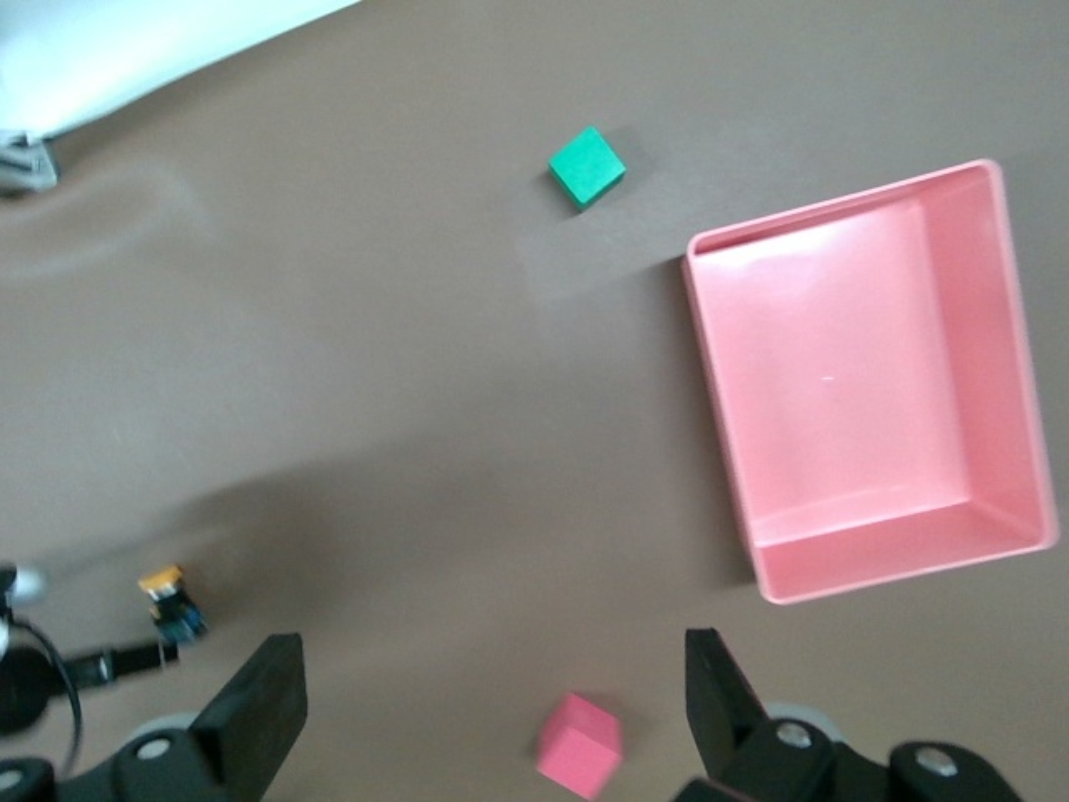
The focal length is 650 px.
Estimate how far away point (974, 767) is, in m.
0.092
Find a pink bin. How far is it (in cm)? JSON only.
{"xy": [862, 335], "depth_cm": 60.7}
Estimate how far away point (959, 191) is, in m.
0.528
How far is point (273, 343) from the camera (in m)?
0.648
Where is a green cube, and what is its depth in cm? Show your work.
Location: (588, 167)
Endpoints: (563, 187), (610, 149)
Apparent size = sqrt((610 - 563)^2 + (187 - 149)^2) = 60 px
Actual size: about 5.0 cm
Depth = focal length * actual size / apparent size = 650 * 5.0 / 60 = 54.2 cm
